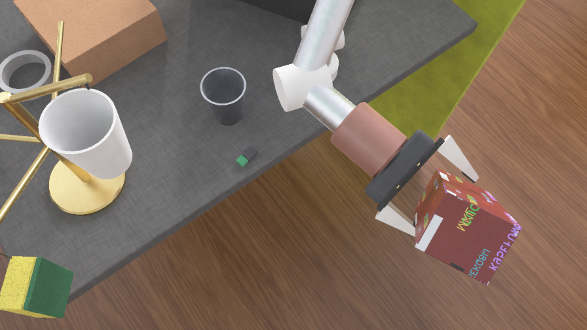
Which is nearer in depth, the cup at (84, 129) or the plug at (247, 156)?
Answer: The cup
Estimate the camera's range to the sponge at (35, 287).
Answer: 20.9 inches
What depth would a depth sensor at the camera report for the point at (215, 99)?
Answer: 31.3 inches
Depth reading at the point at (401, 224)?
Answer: 20.6 inches
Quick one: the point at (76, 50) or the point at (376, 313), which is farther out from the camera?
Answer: The point at (376, 313)
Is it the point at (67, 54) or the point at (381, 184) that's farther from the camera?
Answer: The point at (67, 54)
